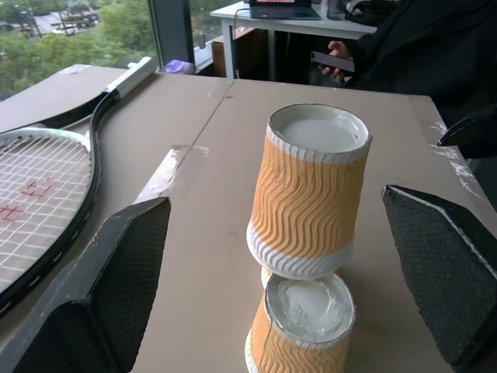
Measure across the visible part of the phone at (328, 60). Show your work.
Real size ≈ 13.0 cm
Edges: (311, 56), (354, 67)
Apparent size = sqrt((354 - 311)^2 + (67 - 56)^2) = 44 px
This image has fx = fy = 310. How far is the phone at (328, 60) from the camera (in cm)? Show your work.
Distance from the camera = focal length * real size / apparent size = 310 * 13.0 / 44 = 91.6 cm
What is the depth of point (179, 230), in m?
0.31
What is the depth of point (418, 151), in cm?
43.5
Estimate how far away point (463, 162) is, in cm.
41.6
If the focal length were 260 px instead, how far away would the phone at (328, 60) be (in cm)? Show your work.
Distance from the camera = focal length * real size / apparent size = 260 * 13.0 / 44 = 76.8 cm
